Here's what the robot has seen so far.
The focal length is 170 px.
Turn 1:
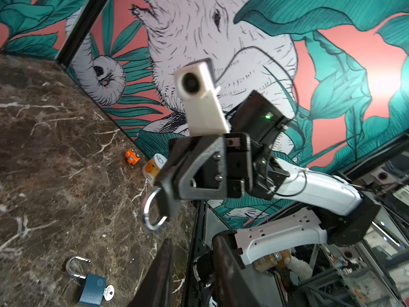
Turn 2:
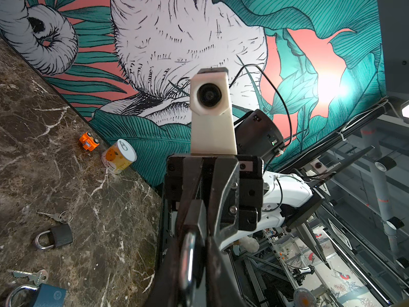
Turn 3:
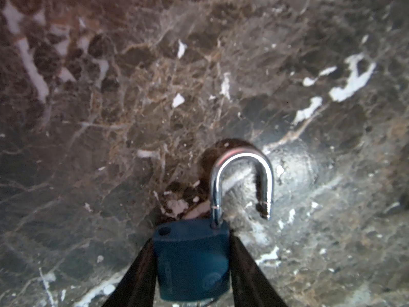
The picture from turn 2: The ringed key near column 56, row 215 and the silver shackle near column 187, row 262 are 13.4 inches apart.
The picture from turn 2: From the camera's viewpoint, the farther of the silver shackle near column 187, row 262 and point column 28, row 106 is point column 28, row 106.
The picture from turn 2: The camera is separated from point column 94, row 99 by 21.6 inches.
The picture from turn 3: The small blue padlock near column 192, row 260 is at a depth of 3.2 inches.
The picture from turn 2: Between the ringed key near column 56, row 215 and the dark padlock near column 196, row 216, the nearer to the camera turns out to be the dark padlock.
